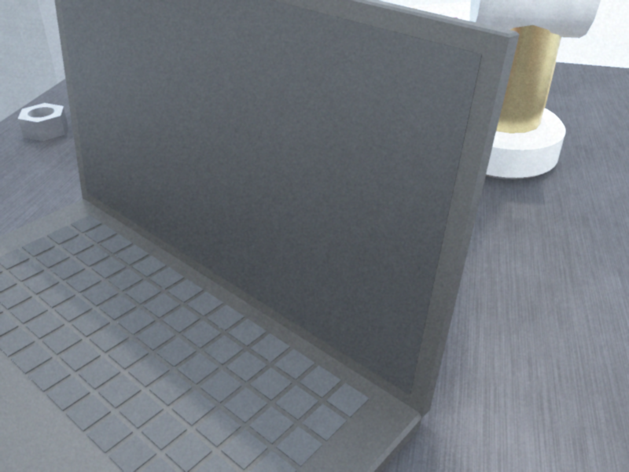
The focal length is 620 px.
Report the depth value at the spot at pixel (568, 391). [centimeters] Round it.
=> 35 centimetres
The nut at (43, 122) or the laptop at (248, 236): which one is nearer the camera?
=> The laptop
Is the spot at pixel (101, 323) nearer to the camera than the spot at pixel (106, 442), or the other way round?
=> The spot at pixel (106, 442)
